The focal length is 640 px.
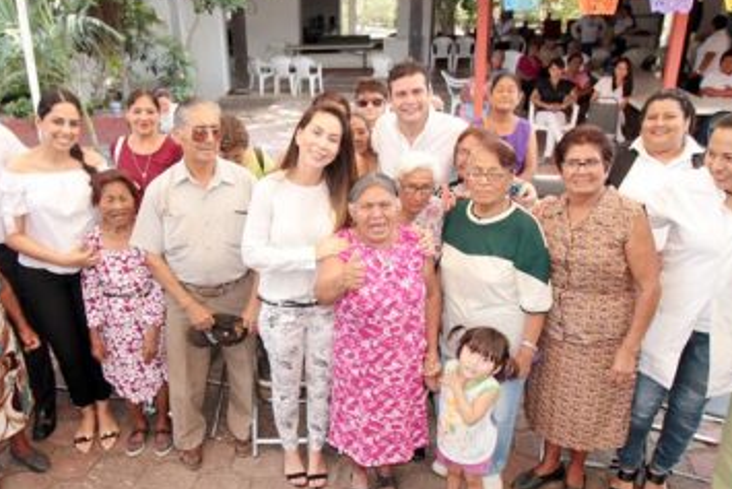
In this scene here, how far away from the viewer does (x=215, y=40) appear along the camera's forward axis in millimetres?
14607

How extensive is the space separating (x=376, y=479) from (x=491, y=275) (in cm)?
122

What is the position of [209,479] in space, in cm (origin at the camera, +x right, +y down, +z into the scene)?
(-81, 121, 315)

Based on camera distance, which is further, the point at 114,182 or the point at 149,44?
the point at 149,44

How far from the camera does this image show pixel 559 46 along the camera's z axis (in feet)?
39.9

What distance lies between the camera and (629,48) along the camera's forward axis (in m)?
14.2

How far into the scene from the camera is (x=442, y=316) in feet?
9.56

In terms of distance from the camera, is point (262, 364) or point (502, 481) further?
point (262, 364)

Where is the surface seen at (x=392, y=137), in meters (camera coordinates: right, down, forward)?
(0.13, -0.58, 3.53)

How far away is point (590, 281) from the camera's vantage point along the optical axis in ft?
8.87

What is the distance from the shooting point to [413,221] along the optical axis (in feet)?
9.47

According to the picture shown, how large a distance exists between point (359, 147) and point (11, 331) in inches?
80.5

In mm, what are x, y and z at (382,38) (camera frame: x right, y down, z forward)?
(364, -5447, 17353)

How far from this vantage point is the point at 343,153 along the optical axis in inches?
109

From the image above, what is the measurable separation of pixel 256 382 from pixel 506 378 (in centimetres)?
160

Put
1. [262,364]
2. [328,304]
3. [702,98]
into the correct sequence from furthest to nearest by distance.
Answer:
1. [702,98]
2. [262,364]
3. [328,304]

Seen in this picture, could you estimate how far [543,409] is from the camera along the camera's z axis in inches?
118

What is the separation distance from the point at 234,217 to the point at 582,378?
5.58 ft

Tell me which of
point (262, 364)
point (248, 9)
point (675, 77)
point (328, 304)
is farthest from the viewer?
point (248, 9)

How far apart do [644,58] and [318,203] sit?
42.3 ft

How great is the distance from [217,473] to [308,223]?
57.3 inches

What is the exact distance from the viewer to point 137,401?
3.28 metres

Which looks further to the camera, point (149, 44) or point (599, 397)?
point (149, 44)
